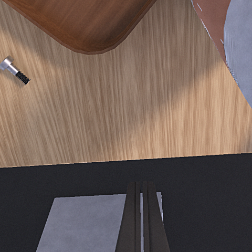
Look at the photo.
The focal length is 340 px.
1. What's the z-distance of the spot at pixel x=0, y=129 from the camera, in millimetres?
279
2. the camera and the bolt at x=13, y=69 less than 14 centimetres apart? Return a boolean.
false
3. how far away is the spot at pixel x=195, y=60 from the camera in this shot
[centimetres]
24.0
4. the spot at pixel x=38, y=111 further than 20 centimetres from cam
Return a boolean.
true
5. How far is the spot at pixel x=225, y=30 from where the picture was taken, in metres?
0.110
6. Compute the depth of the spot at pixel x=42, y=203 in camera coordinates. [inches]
56.1
